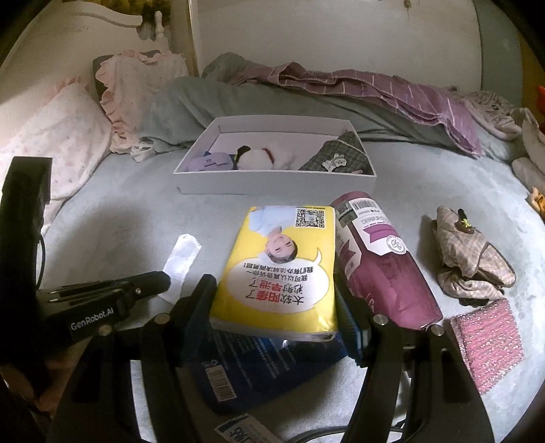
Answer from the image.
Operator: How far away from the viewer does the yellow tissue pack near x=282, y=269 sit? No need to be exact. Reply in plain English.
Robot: The camera is separated from the yellow tissue pack near x=282, y=269 by 11 cm.
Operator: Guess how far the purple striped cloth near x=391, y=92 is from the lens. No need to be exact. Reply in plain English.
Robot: The range from the camera to the purple striped cloth near x=391, y=92 is 32 cm.
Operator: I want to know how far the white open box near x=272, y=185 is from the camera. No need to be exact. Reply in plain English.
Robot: The depth of the white open box near x=272, y=185 is 26 cm.
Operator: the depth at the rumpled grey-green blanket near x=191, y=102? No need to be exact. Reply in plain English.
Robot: Seen from the camera, the rumpled grey-green blanket near x=191, y=102 lies at a depth of 38 cm.
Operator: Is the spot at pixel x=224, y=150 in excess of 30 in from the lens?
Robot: No.
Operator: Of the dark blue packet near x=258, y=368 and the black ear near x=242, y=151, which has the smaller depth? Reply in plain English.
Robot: Between the dark blue packet near x=258, y=368 and the black ear near x=242, y=151, the one that comes first in depth is the dark blue packet.
